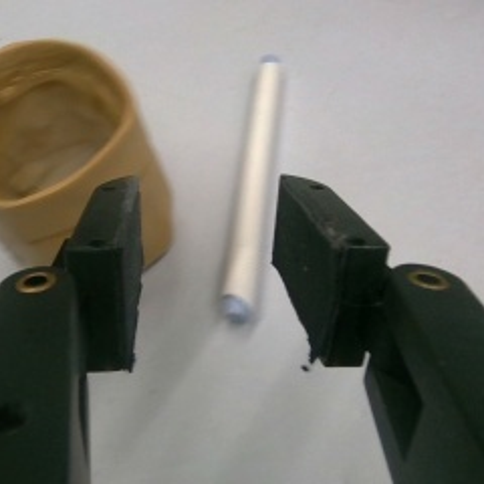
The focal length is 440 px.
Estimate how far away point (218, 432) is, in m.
0.154
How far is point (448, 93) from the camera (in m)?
0.214
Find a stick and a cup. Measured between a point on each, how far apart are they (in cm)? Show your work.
Stick: at (257, 172), depth ≈ 20.2 cm
Cup: at (21, 216), depth ≈ 12.4 cm
Gap across the image ≈ 8.3 cm
Depth gap = 20.2 - 12.4 = 7.8 cm
Total distance = sqrt(gap across the image^2 + depth gap^2) = sqrt(8.3^2 + 7.8^2) = 11.4 cm
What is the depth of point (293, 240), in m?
0.101
